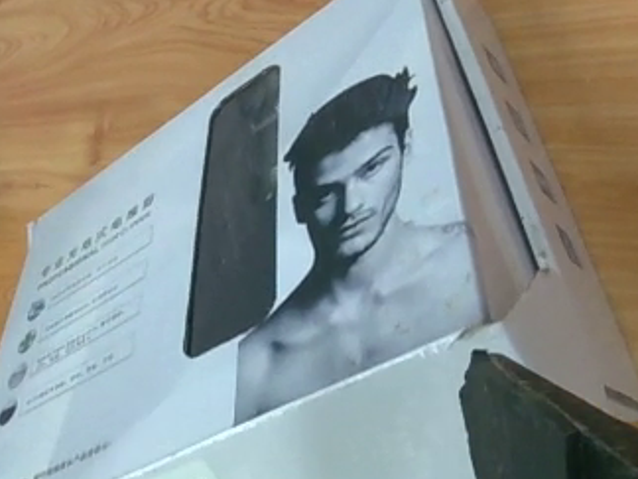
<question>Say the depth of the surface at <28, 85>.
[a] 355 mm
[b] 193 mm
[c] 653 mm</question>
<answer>[c]</answer>
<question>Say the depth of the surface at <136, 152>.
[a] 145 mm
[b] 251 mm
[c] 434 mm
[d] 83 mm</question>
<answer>[c]</answer>
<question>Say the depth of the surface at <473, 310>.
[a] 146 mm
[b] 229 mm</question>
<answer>[b]</answer>
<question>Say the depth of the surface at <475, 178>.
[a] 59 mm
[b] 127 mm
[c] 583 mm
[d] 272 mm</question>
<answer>[d]</answer>
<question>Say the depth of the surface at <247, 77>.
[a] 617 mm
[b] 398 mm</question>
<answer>[b]</answer>
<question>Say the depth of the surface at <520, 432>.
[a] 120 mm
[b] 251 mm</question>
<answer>[a]</answer>
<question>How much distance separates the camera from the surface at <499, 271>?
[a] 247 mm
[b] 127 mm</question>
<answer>[a]</answer>
